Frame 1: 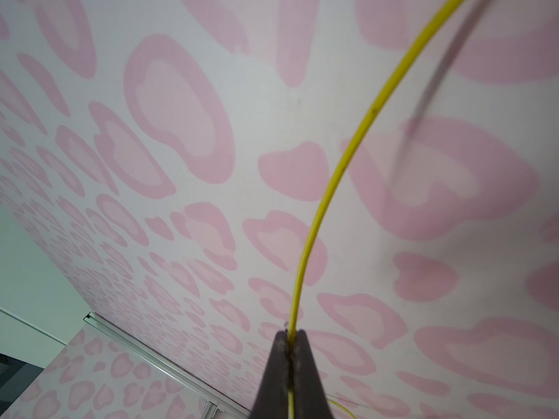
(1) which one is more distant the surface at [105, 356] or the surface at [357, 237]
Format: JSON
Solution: {"estimate": "surface at [105, 356]"}
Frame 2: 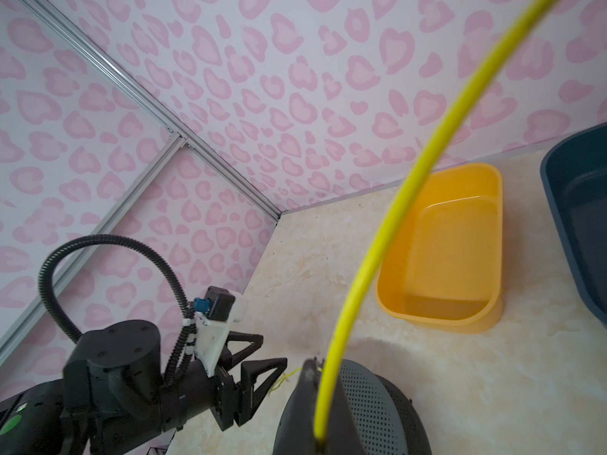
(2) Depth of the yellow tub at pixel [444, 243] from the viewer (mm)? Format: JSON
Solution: {"estimate_mm": 413}
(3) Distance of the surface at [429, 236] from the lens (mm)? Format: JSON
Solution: {"estimate_mm": 440}
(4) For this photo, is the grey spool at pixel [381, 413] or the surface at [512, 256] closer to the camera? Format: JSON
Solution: {"estimate": "grey spool at pixel [381, 413]"}
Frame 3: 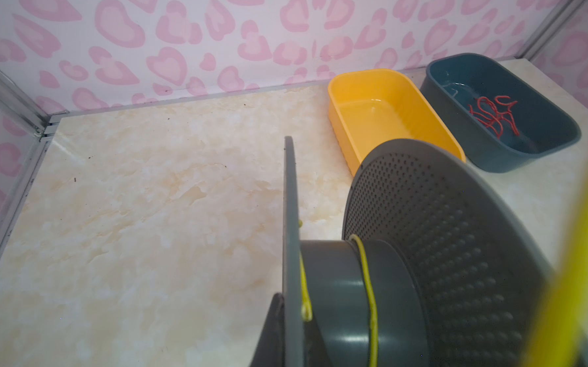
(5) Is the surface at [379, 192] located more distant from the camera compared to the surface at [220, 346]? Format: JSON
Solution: {"estimate": false}
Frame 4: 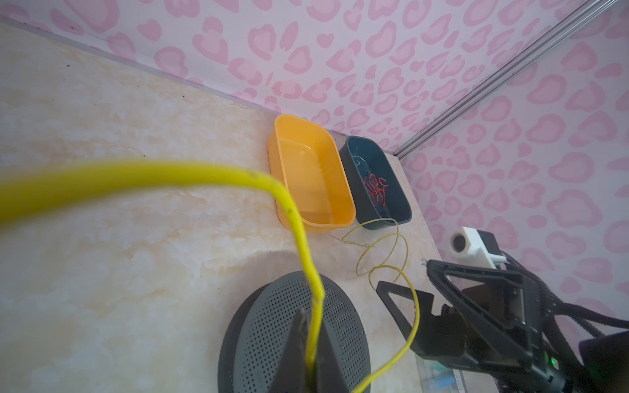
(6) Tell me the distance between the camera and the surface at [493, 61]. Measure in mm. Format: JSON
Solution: {"estimate_mm": 615}
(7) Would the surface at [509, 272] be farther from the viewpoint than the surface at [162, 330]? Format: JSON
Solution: {"estimate": false}
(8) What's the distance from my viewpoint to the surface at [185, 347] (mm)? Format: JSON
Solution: {"estimate_mm": 267}
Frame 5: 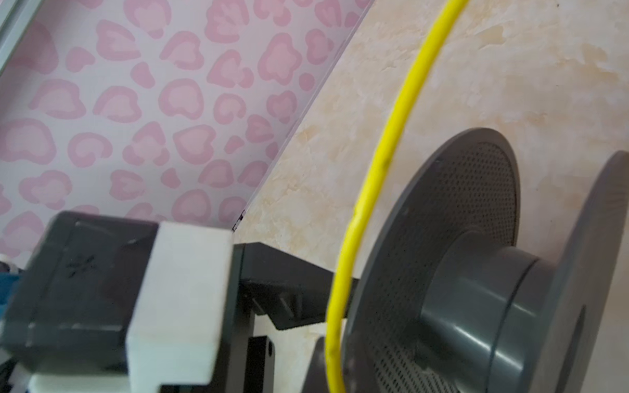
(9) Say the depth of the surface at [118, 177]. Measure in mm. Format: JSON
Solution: {"estimate_mm": 614}
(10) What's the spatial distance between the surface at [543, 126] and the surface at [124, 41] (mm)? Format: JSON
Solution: {"estimate_mm": 569}
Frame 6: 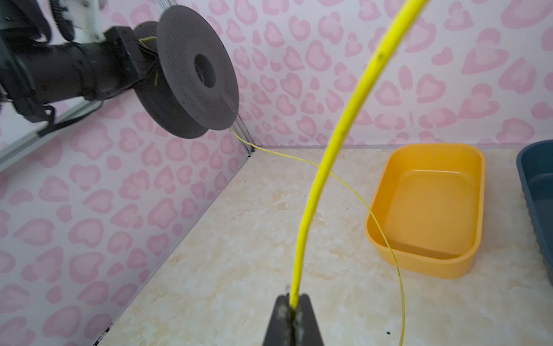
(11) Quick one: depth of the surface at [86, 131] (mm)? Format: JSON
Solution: {"estimate_mm": 658}
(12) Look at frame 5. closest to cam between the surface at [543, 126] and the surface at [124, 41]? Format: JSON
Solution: {"estimate": "surface at [543, 126]"}
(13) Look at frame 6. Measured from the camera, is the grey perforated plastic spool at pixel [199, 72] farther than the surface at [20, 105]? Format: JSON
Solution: {"estimate": true}
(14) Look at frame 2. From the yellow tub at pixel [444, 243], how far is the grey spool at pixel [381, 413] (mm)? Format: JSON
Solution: {"estimate_mm": 260}
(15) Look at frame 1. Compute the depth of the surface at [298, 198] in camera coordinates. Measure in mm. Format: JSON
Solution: {"estimate_mm": 122}
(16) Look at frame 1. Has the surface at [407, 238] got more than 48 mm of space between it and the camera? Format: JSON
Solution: {"estimate": true}
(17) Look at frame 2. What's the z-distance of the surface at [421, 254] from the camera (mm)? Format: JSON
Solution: {"estimate_mm": 433}
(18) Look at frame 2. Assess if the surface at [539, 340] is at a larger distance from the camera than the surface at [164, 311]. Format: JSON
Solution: {"estimate": false}
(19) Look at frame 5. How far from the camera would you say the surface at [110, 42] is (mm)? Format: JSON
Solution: {"estimate_mm": 521}
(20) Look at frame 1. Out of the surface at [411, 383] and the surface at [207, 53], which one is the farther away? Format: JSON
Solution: {"estimate": "surface at [411, 383]"}
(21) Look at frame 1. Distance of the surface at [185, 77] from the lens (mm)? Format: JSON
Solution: {"estimate_mm": 109}
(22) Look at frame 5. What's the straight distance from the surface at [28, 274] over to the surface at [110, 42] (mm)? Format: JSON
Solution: {"estimate_mm": 550}
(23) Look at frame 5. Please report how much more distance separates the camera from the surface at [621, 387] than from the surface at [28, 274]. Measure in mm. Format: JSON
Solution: {"estimate_mm": 146}
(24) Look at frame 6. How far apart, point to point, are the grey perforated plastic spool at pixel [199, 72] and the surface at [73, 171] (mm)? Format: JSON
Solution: {"estimate_mm": 428}
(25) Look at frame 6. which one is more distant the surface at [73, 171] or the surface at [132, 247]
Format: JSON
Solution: {"estimate": "surface at [132, 247]"}
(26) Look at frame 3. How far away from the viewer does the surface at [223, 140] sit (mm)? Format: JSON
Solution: {"estimate_mm": 419}
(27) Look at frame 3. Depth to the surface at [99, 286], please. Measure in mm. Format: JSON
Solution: {"estimate_mm": 291}
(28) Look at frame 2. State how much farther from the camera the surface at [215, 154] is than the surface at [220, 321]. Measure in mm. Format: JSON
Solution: {"estimate_mm": 544}
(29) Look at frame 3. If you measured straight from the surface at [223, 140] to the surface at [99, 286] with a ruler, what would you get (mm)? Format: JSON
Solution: {"estimate_mm": 271}
